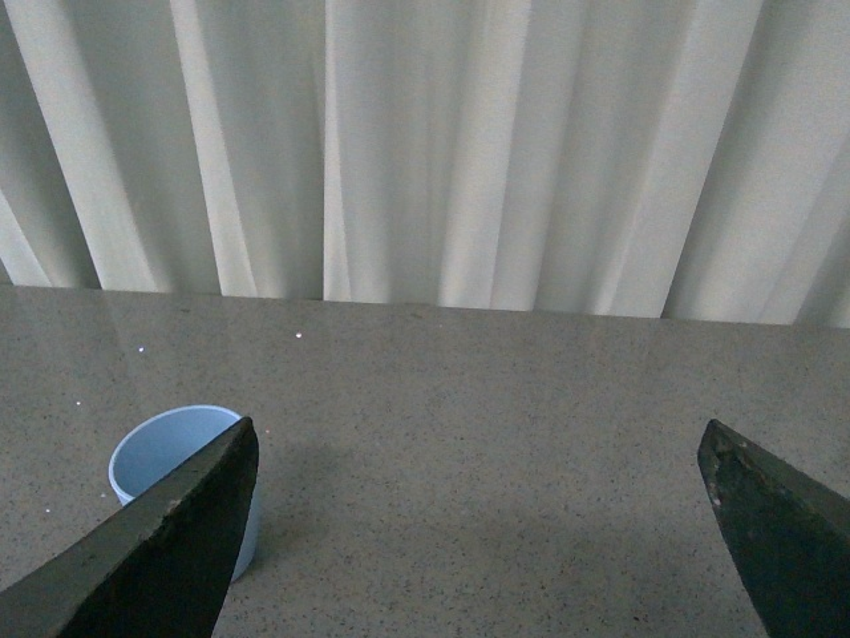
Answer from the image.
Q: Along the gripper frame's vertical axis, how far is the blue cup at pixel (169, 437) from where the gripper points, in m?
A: Move 0.164 metres down.
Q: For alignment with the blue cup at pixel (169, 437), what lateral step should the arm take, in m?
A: Maybe 0.174 metres left.
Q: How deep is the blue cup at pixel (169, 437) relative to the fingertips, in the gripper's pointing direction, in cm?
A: It's 18.2 centimetres.
